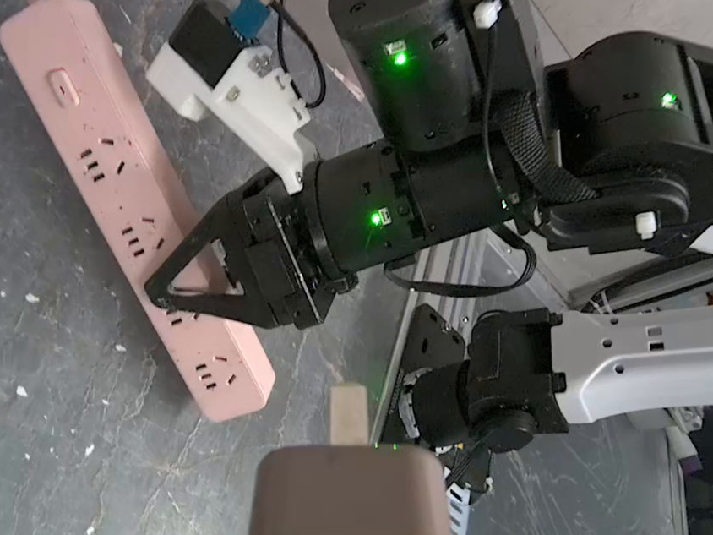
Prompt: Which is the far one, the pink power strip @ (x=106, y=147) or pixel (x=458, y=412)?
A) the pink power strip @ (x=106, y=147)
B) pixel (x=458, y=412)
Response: B)

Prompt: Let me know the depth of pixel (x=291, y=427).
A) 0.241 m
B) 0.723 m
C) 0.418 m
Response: C)

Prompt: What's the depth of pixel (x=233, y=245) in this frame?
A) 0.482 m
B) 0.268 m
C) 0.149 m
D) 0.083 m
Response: B)

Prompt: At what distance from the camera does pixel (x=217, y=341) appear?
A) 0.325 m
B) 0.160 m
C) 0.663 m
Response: A)

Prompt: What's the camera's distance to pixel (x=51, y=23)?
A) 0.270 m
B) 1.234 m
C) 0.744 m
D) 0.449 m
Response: A)

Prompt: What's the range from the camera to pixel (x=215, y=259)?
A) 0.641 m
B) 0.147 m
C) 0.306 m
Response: C)

